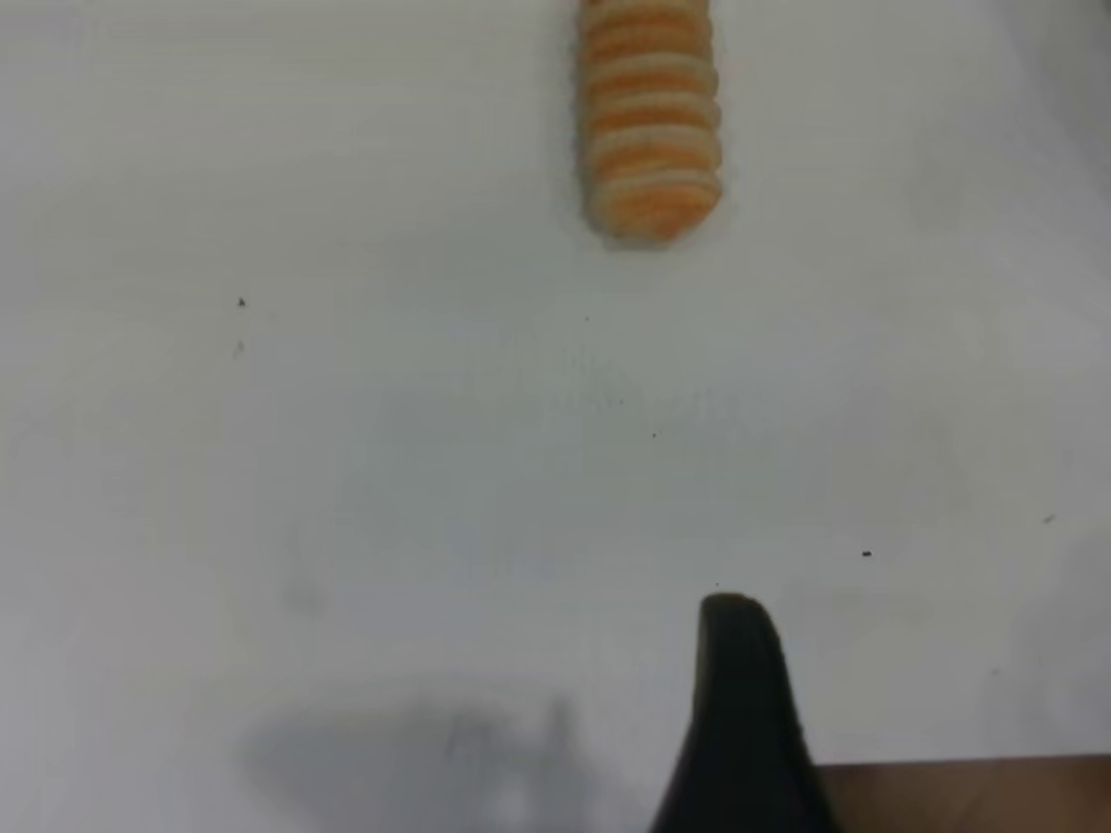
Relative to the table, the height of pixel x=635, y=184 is 0.04 meters.
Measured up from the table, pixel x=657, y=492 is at 0.00 meters.
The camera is 0.46 meters above the table.
